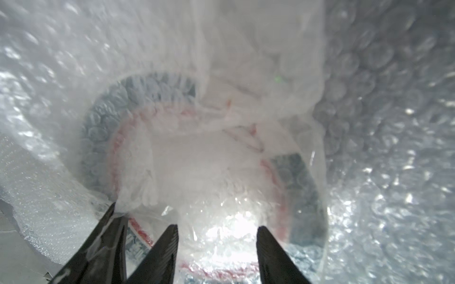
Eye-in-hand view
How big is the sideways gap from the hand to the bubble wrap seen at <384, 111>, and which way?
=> right 3.2 inches
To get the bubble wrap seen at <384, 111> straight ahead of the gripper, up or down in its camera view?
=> up
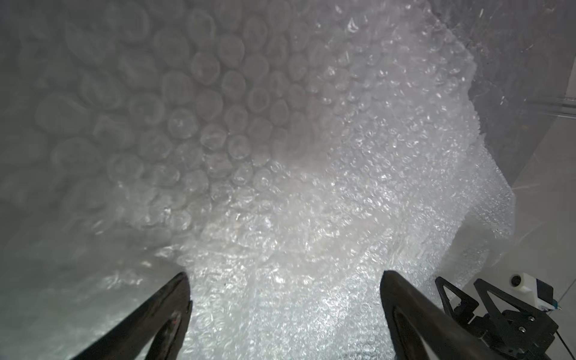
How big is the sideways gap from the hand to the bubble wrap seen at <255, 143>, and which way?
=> left 0.6 inches
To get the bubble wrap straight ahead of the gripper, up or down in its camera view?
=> up
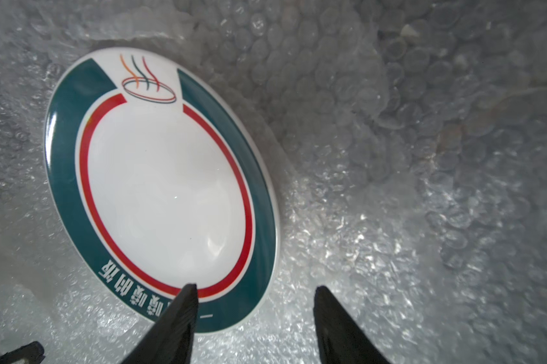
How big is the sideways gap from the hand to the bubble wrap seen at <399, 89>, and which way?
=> right 2.5 inches
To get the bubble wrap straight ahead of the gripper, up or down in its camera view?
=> up
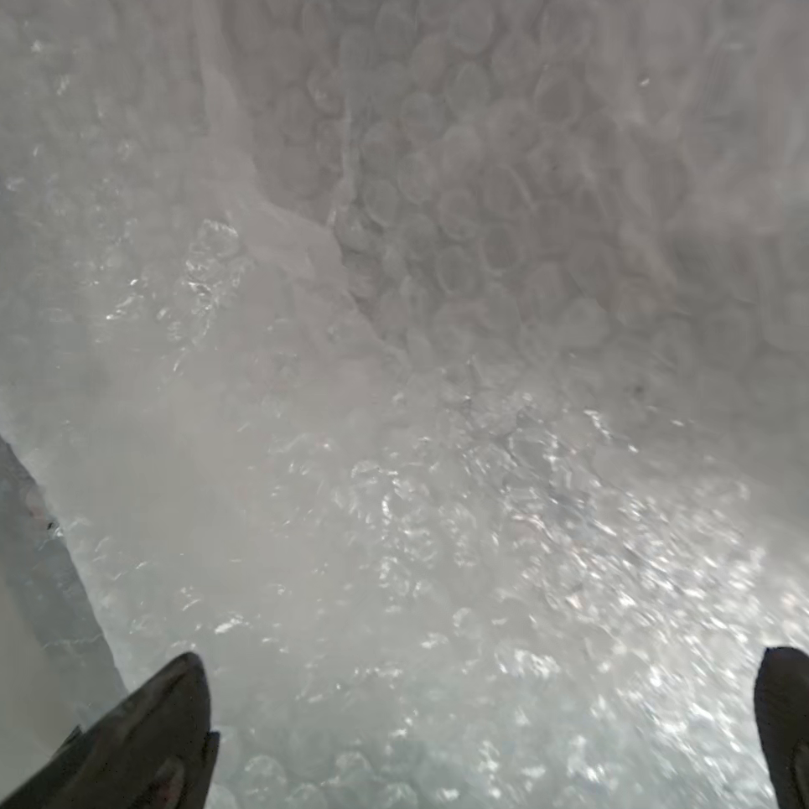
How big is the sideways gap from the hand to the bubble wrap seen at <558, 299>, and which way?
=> right 0.6 inches
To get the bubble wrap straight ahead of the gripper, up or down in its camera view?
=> up
